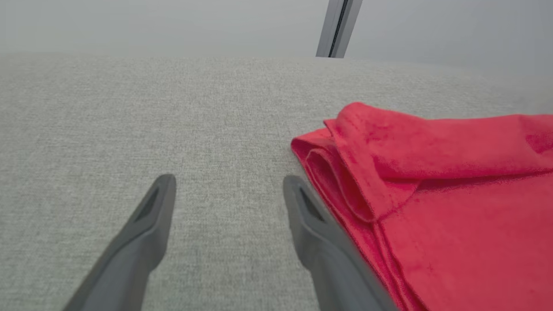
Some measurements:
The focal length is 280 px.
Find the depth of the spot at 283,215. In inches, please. 5.5
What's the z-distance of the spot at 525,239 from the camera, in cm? 14.9
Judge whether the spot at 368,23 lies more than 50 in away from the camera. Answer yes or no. no
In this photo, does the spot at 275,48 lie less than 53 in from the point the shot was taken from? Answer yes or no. yes
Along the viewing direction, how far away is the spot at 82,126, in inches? 6.8
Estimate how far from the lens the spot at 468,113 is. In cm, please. 23.8
